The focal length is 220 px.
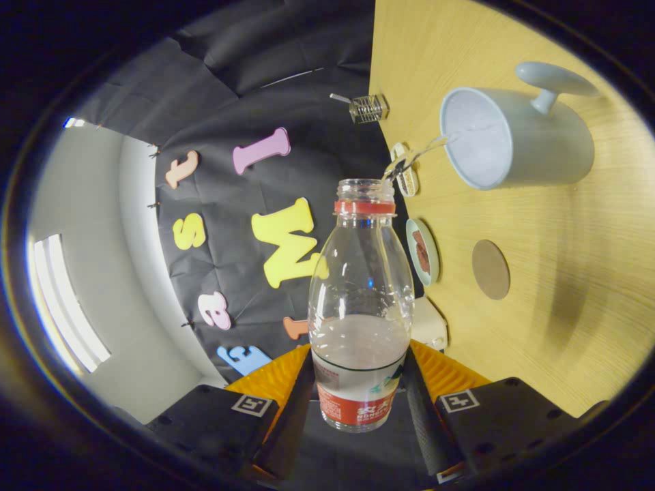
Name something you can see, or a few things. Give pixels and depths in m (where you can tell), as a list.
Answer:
- wooden counter (568, 287)
- pale grey cup (513, 140): 0.076 m
- clear plastic bottle (359, 301)
- round brown coaster (490, 269): 0.294 m
- small round dish (423, 251): 0.561 m

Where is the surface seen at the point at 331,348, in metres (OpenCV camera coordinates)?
(0.001, 0.059, 0.103)

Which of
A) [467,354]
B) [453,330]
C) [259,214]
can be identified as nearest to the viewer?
[467,354]

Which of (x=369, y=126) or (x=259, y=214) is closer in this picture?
(x=369, y=126)

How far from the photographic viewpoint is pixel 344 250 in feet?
0.336

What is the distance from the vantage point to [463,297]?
418 mm

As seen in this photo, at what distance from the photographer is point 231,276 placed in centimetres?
103.9

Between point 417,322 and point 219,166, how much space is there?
3.774 feet

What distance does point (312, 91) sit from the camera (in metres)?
0.809

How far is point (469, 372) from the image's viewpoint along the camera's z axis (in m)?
0.078

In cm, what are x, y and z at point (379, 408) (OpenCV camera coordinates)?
(3.0, 12.2, 10.5)

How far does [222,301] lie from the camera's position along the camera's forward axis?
1.081 meters

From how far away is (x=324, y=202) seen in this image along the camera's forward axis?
848 millimetres

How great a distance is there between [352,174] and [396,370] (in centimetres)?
80.7

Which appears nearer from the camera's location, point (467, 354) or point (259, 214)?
point (467, 354)

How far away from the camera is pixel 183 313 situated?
3.980 ft

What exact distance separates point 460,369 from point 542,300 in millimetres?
209

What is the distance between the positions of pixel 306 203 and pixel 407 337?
81.4 cm
